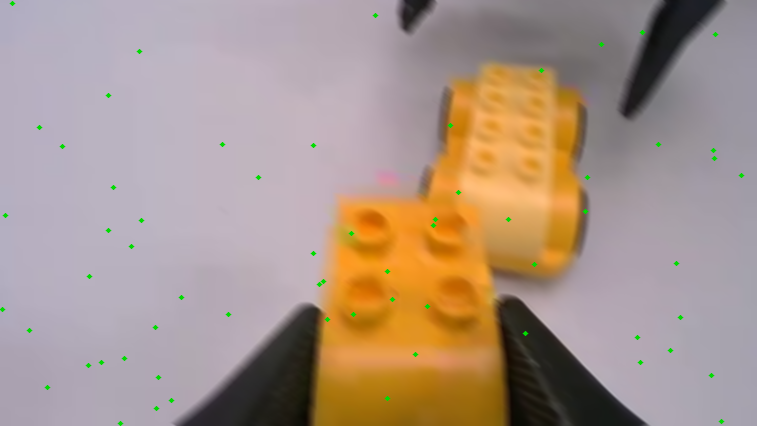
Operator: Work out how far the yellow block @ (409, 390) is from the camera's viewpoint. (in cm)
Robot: around 8.0 centimetres
